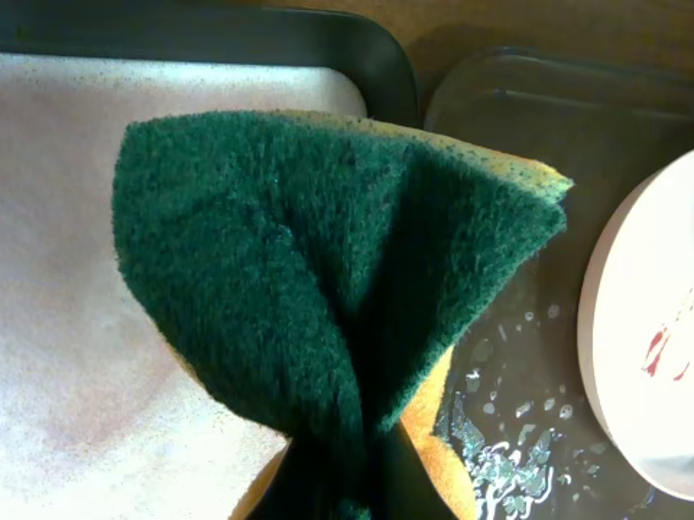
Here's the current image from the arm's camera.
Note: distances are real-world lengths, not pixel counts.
> how far between the point at (464,387) and the point at (328,350)
Reply in plain English.
Measured in 3D, the distance from the point at (464,387) to the point at (328,350) is 6.1 inches.
> how far between the point at (532,377) and the point at (363,249)
Reply in plain English.
Measured in 3D, the distance from the point at (532,377) to the point at (363,249) is 7.2 inches.
> how far between the point at (620,163) and the point at (337,295)
Reply in plain English.
Measured in 3D, the distance from the point at (620,163) to the point at (337,295) is 8.6 inches.
> Estimate the distance between the camera and the point at (620,163). Reply in plain English.
The point at (620,163) appears at a camera distance of 9.3 inches.
> Give the depth of the point at (330,351) relative to the camera. Reply in plain English.
In camera coordinates, the point at (330,351) has a depth of 3.1 inches.
> The point at (532,377) — depth? Reply in plain English.
As far as I can tell, the point at (532,377) is 8.9 inches from the camera.
> Is the point at (328,350) less than 7 inches from the camera? Return a boolean.
true
> From this vantage point, how far off is the point at (337,295)? Reply in plain English.
Relative to the camera, the point at (337,295) sits at a depth of 3.1 inches.
